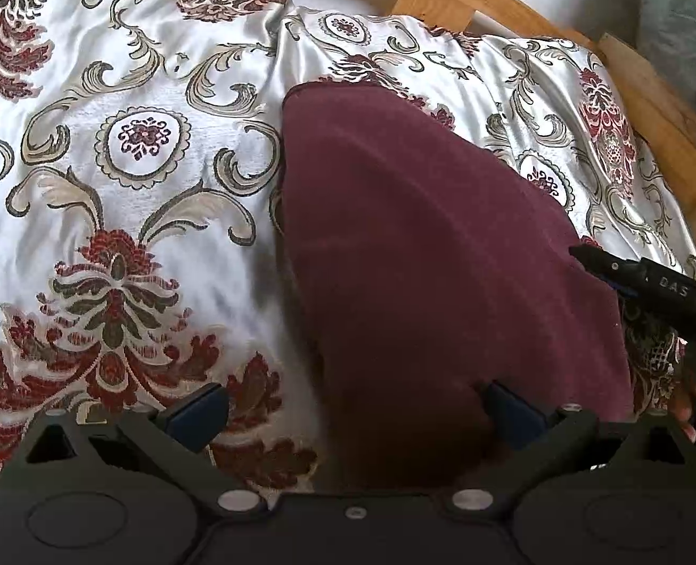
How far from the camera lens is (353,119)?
23.4cm

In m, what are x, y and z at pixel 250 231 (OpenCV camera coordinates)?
(-0.056, -0.029, 0.222)

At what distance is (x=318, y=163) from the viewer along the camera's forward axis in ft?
0.702

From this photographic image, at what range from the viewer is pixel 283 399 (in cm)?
16.7

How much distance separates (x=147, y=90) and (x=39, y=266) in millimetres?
158

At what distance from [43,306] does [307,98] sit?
0.666ft

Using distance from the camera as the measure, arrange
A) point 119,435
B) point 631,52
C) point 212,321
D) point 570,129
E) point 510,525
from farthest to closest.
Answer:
point 631,52 > point 570,129 > point 212,321 > point 119,435 > point 510,525

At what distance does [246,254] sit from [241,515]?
0.558 ft

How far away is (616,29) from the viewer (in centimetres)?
53.1

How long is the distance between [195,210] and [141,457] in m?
0.164

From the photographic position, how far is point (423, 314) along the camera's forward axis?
0.169 m

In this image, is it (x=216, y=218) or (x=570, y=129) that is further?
(x=570, y=129)

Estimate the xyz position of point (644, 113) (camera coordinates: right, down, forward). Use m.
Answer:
(0.456, -0.267, 0.447)

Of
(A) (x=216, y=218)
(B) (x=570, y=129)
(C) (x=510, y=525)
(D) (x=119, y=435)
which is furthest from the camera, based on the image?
(B) (x=570, y=129)

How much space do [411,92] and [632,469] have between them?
35.5 cm

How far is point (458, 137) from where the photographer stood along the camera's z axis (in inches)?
10.22

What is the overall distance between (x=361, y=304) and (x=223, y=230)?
9.5 cm

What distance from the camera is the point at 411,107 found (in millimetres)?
260

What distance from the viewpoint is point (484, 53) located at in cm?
40.9

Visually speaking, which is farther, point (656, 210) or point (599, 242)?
point (656, 210)

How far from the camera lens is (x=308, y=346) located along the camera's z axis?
7.37 inches

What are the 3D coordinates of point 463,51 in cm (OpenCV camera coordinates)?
(13.8, -28.1, 40.9)

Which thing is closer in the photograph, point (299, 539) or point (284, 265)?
point (299, 539)
